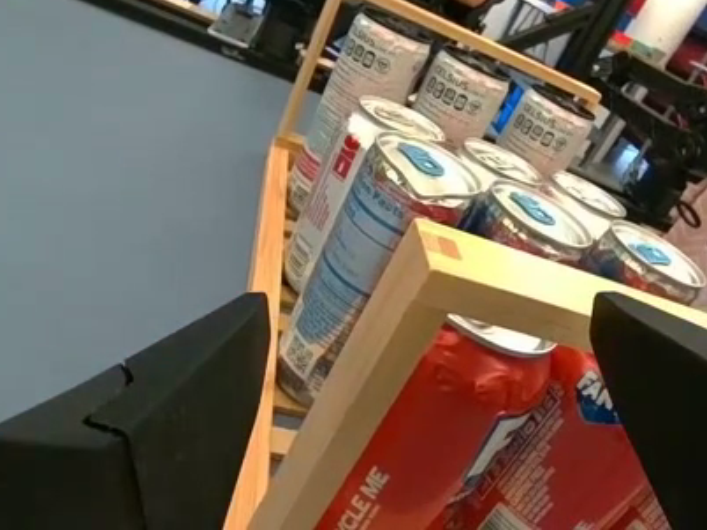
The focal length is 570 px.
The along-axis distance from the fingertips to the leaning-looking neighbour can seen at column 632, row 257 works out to 149 mm.
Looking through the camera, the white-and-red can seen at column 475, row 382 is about 179 mm away.
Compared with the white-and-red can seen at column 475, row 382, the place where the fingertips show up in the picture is higher.
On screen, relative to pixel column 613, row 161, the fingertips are lower.
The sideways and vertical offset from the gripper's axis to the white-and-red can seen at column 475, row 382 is 20 mm right and 55 mm down.
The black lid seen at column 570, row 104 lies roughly 362 mm from the fingertips.
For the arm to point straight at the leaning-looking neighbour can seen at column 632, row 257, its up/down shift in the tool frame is 54 mm down.
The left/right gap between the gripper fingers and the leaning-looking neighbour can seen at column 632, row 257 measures 109 mm right.
